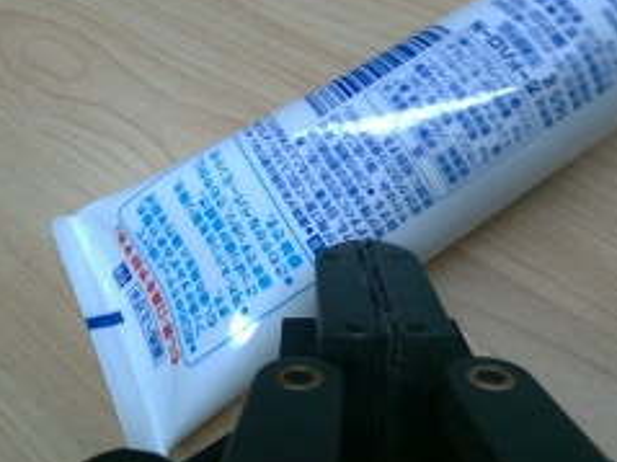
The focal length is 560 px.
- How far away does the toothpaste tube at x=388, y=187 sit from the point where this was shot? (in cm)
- 11.5 centimetres
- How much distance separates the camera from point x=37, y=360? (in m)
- 0.126 metres
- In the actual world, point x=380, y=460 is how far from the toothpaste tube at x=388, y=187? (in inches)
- 2.2 inches
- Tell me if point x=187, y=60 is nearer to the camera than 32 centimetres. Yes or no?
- yes
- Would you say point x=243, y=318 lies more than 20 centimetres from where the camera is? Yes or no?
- no
